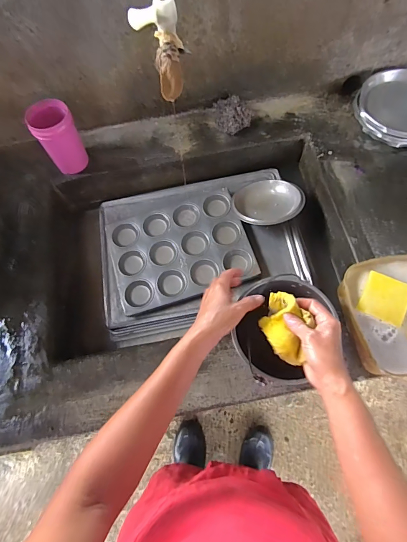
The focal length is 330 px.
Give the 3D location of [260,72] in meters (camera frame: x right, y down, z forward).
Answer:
(0.129, -0.455, 0.750)

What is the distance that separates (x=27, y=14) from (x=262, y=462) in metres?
1.307

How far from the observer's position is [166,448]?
46.10 inches

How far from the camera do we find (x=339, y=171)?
2.416ft

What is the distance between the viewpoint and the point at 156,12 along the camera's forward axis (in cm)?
40.3

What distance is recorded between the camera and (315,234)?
81.5cm

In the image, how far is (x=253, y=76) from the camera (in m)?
0.758

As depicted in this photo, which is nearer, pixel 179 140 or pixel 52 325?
pixel 52 325

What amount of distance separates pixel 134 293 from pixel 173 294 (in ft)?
0.295

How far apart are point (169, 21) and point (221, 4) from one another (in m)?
0.289

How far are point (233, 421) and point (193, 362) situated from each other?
898 millimetres

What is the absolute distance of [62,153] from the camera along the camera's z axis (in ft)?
2.327

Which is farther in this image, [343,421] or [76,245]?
[76,245]

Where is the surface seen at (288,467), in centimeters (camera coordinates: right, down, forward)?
(29.2, 68.1, 113.4)

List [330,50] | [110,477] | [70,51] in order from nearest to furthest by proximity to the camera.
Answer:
[110,477]
[70,51]
[330,50]

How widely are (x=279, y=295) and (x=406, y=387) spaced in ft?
3.412

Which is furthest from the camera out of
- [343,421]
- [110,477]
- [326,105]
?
[326,105]

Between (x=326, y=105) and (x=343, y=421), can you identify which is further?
(x=326, y=105)

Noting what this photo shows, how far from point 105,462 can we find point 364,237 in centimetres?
60.8

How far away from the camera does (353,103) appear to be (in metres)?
0.773

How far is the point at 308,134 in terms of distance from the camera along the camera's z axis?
0.777 m

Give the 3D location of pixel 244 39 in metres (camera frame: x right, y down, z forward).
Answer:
(0.085, -0.484, 0.685)

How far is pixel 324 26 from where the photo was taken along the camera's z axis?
681 mm
